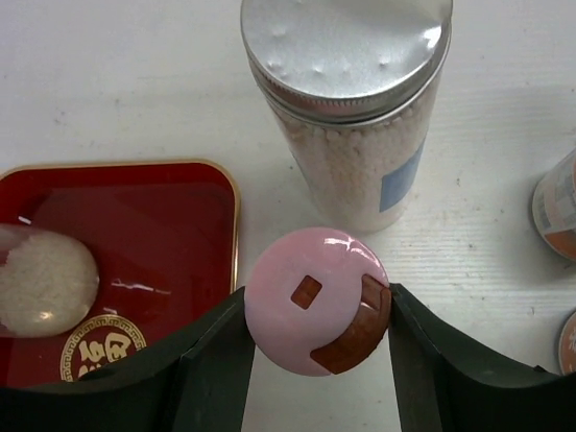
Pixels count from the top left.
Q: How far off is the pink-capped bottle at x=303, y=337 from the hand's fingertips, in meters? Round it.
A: 0.03 m.
